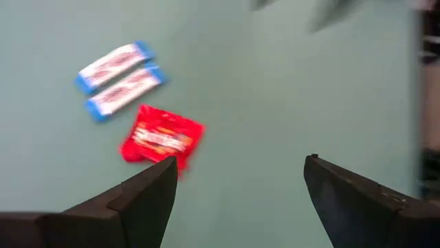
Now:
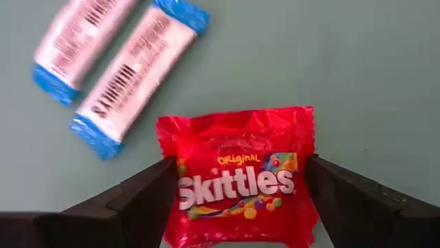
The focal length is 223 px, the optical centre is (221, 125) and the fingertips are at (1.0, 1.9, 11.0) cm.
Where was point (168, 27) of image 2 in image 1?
[148, 77]
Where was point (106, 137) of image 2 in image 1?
[102, 111]
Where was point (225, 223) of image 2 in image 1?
[149, 151]
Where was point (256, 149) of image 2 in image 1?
[175, 130]
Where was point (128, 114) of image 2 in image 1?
[117, 104]
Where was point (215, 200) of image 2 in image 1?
[150, 141]
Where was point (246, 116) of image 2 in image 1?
[176, 117]
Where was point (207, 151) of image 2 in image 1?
[155, 123]
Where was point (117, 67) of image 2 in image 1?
[119, 85]
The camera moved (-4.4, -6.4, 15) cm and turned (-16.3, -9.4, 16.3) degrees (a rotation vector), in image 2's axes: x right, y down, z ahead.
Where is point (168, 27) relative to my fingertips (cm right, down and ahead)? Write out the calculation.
Same point in image 1: (148, 77)
Lens distortion: small
Without the rotation = (148, 77) rotated by (16.3, 9.4, -16.3) degrees = (162, 29)
Parallax in x = 162 − 168 = -6 px, too small to triangulate
Estimated depth ≈ 12.1 cm
Right of the camera = (x − centre x) × depth / focal length = (168 − 221) × 12.1 / 223 = -2.9 cm
Down from the camera = (y − centre y) × depth / focal length = (27 − 125) × 12.1 / 223 = -5.3 cm
From the fingertips = (right, down, depth) − fingertips = (-2.9, -5.3, 12.1) − (1.0, 1.9, 11.0) = (-3.9, -7.2, 1.1) cm
Would the fingertips close on that exact spot? no
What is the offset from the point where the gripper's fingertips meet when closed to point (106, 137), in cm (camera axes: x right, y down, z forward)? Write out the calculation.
Same point in image 1: (102, 111)
Lens distortion: small
Without the rotation = (102, 111) rotated by (16.3, 9.4, -16.3) degrees = (134, 77)
Parallax in y = 77 − 137 = -60 px
Pixels from centre = 77 − 125 = -48 px
Depth = (focal length × move down − pixels from centre × move ahead) / parallax = (223 × (-6.4) − (-48) × 15) / (-60) = (-1427.2 − (-720)) / (-60) = -707.2 / (-60) = 11.8 cm
Right of the camera = (x − centre x) × depth / focal length = (106 − 221) × 11.8 / 223 = -6.1 cm
Down from the camera = (y − centre y) × depth / focal length = (137 − 125) × 11.8 / 223 = 0.6 cm
From the fingertips = (right, down, depth) − fingertips = (-6.1, 0.6, 11.8) − (1.0, 1.9, 11.0) = (-7.1, -1.3, 0.8) cm
Would the fingertips close on that exact spot? no
